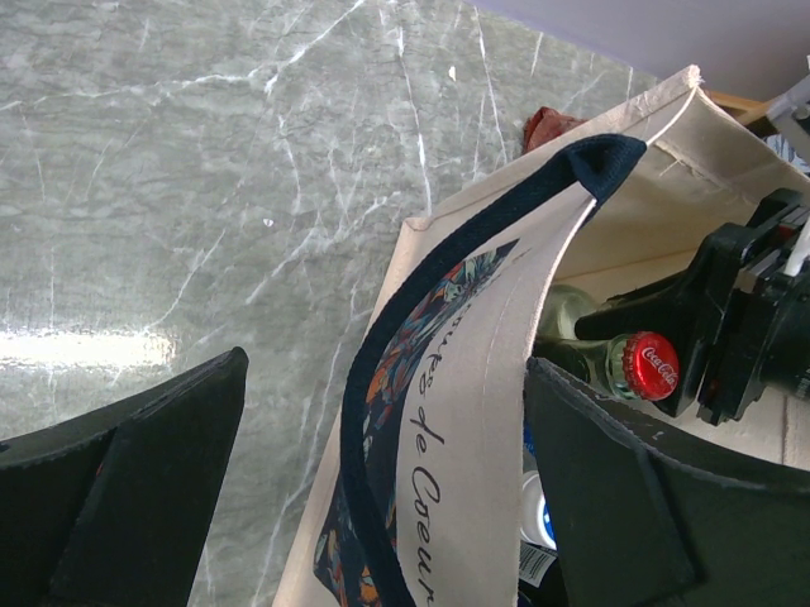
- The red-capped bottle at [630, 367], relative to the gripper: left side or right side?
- Right!
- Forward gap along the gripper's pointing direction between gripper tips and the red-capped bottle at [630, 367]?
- Around 2.5 cm forward.
